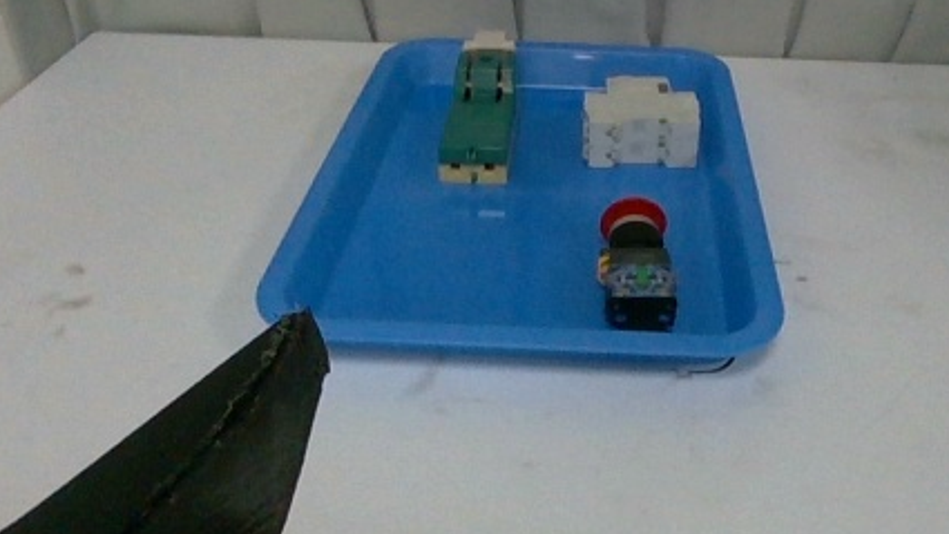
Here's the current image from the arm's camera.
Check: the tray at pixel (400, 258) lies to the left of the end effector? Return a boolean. True
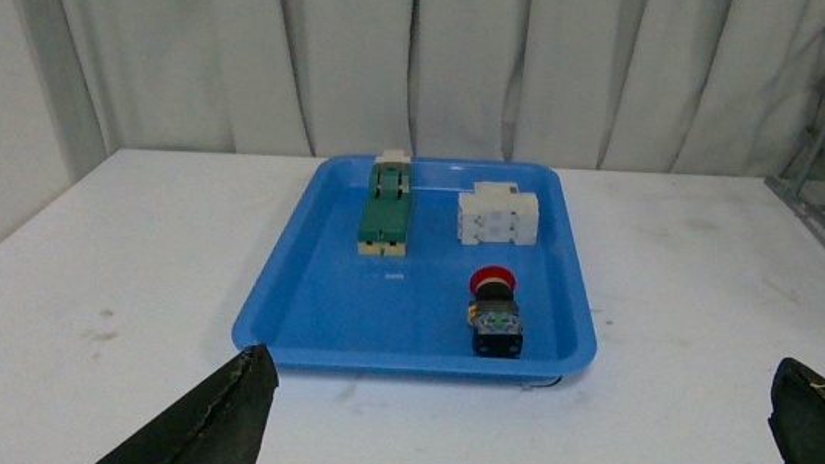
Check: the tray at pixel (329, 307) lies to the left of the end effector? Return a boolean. True
